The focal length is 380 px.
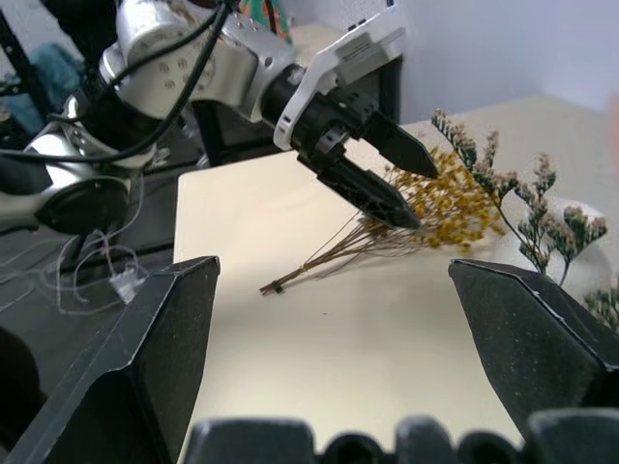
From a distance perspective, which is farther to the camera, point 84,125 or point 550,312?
point 84,125

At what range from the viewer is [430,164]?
301 mm

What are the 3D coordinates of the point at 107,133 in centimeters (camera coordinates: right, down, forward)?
(-15.1, -7.4, 29.1)

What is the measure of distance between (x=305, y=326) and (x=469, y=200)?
223mm

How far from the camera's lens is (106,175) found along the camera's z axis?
1.012 feet

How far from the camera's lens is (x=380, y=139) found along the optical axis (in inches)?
12.04

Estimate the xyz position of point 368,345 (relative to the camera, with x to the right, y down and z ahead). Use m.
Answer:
(0.059, 0.107, 0.359)

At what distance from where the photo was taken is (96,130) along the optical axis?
11.40 inches

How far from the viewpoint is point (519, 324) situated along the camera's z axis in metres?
0.075

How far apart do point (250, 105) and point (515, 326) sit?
10.17 inches

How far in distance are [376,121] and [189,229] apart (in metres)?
0.350

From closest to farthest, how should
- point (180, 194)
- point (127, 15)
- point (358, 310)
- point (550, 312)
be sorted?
point (550, 312), point (127, 15), point (358, 310), point (180, 194)

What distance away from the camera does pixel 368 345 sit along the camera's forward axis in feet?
1.177

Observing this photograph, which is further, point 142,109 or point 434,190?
point 434,190

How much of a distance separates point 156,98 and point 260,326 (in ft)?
0.772

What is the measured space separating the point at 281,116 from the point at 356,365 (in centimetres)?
22.3

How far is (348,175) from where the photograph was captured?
28.1 cm

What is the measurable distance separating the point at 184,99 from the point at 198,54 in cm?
3.1

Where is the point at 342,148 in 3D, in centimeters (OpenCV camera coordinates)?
(2.7, -5.9, 27.2)

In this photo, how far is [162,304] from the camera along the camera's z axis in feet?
0.224

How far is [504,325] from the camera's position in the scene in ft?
0.264

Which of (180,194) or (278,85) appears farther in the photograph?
(180,194)

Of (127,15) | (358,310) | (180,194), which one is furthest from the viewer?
(180,194)
